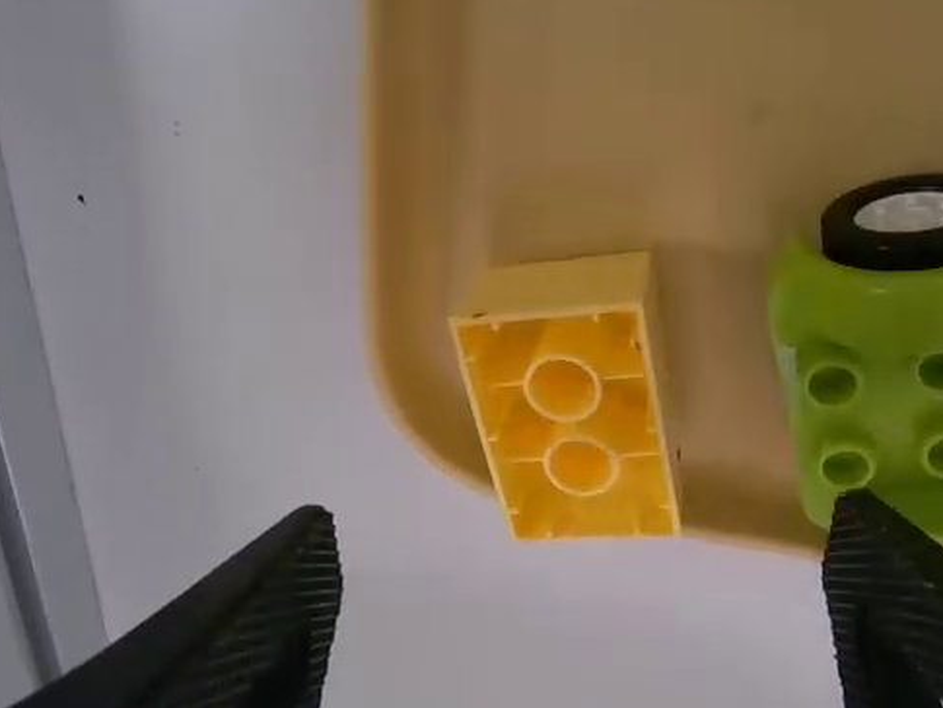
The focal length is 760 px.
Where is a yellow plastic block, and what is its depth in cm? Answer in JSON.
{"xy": [557, 339], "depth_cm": 12.7}
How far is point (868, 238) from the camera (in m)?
0.117
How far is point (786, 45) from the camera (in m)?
0.122
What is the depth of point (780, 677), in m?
0.182
